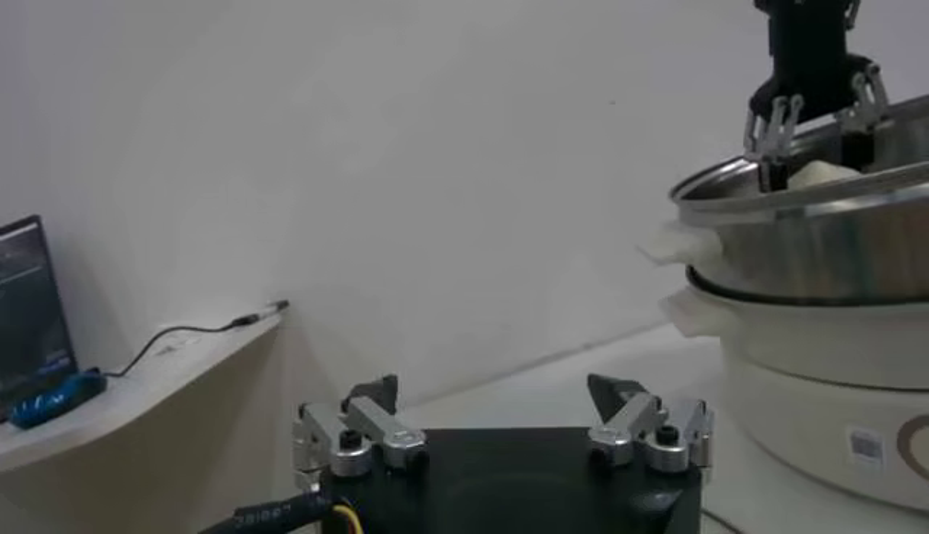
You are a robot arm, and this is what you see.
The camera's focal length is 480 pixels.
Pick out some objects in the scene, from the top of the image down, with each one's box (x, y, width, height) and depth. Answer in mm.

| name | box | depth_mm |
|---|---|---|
| metal steamer pot | [640, 97, 289, 209] | 250 |
| black monitor | [0, 216, 77, 203] | 672 |
| blue computer mouse | [9, 369, 98, 61] | 494 |

